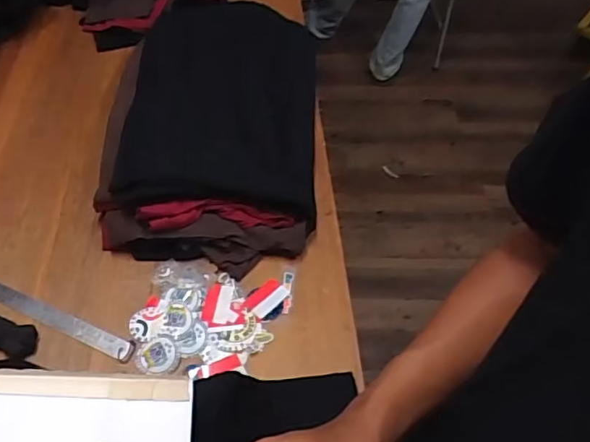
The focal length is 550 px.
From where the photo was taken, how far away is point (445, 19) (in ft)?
8.03

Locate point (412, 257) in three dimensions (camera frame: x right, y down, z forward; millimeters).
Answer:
(375, 117, 1895)

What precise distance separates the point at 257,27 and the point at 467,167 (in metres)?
1.25

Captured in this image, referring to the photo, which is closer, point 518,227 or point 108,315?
point 108,315

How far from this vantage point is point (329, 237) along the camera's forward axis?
36.25 inches

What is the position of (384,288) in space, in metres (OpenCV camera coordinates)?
(0.271, 0.210, 1.802)

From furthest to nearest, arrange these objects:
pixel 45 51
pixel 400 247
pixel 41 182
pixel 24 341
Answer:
1. pixel 400 247
2. pixel 45 51
3. pixel 41 182
4. pixel 24 341

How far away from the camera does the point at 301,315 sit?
33.25 inches

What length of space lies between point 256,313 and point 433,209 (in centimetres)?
131.9

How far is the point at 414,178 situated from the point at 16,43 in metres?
1.46

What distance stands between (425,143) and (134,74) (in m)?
1.44

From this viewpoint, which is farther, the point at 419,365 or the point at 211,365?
the point at 211,365

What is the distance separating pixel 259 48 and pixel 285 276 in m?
0.59

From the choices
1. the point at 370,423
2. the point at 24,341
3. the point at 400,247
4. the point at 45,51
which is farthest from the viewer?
the point at 400,247

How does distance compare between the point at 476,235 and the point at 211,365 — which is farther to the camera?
the point at 476,235

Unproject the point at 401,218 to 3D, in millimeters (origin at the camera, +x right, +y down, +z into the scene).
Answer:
(357, -12, 1981)

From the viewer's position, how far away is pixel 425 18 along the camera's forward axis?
231.9 centimetres

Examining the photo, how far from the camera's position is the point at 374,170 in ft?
6.90

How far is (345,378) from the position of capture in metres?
0.79

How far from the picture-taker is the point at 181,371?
773 millimetres

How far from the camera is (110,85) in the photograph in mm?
1085

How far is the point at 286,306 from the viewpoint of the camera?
84.8 cm

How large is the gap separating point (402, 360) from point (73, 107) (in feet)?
2.83
